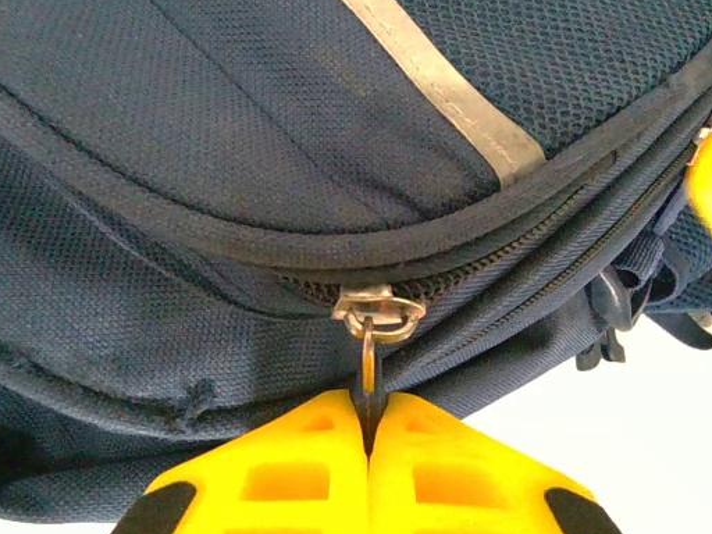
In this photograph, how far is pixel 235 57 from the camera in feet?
0.312

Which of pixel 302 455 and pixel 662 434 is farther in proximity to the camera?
pixel 662 434

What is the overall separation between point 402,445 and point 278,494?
1.8 centimetres

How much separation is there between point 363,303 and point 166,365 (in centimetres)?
3.7

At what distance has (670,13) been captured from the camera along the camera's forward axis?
0.107 m

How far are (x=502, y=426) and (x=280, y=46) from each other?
204 millimetres

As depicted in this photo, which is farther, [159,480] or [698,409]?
[698,409]

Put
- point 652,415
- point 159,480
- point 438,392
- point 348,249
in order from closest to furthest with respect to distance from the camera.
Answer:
1. point 159,480
2. point 348,249
3. point 438,392
4. point 652,415

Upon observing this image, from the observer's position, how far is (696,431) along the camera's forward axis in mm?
288

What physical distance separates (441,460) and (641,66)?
8.5cm

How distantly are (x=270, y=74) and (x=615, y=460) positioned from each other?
0.258m

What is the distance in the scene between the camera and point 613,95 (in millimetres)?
102

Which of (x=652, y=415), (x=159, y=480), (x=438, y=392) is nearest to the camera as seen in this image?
(x=159, y=480)

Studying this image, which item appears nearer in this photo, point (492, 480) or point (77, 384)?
point (492, 480)

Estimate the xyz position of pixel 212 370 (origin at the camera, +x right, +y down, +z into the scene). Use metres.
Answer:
(-0.026, 0.019, 0.099)

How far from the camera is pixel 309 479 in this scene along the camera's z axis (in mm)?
72

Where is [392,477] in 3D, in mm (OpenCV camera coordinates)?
(5, 26, 66)

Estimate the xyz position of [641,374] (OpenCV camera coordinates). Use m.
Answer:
(0.149, 0.056, 0.280)

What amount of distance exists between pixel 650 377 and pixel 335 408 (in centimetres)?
25.4

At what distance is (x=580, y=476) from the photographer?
258 millimetres

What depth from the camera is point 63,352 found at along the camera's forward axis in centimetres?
9.7

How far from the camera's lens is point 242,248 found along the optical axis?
0.285ft

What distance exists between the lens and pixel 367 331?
0.091m
